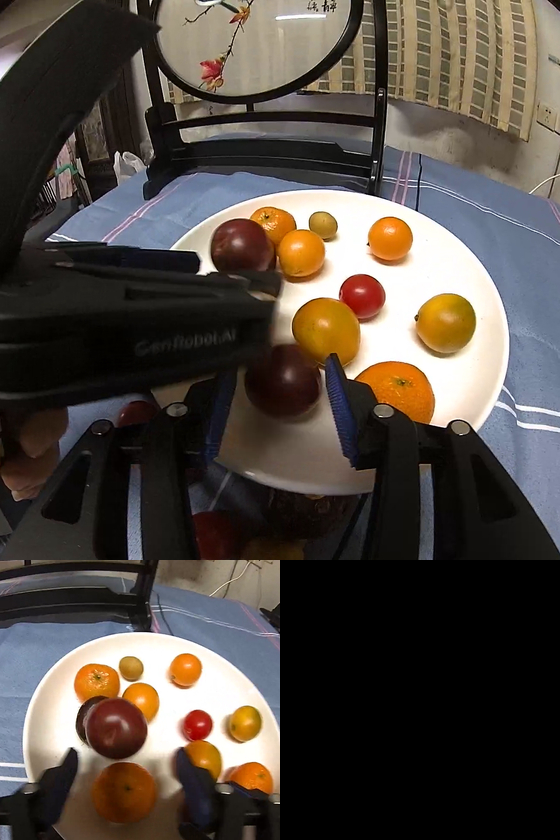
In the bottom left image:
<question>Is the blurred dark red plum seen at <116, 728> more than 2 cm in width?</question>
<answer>Yes.</answer>
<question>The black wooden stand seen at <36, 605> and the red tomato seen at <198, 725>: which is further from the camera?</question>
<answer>Farther: the black wooden stand</answer>
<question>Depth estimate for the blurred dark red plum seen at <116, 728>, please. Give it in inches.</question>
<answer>That's 4.4 in.</answer>
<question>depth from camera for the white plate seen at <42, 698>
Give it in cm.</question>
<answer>It's about 15.2 cm away.</answer>
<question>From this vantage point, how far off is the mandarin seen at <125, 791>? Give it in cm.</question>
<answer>It's 10.8 cm away.</answer>
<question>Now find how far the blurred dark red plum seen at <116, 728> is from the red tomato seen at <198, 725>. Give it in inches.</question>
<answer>Straight line: 3.3 in.</answer>
